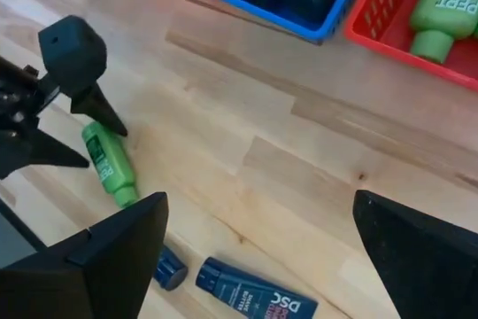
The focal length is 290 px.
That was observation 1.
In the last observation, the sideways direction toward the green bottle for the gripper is left.
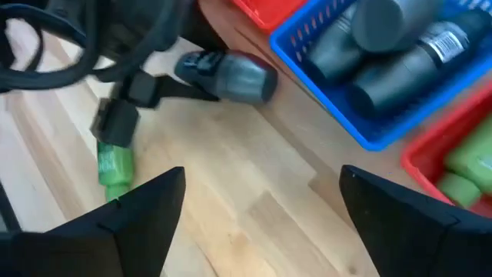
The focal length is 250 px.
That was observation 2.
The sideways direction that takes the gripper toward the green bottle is left.
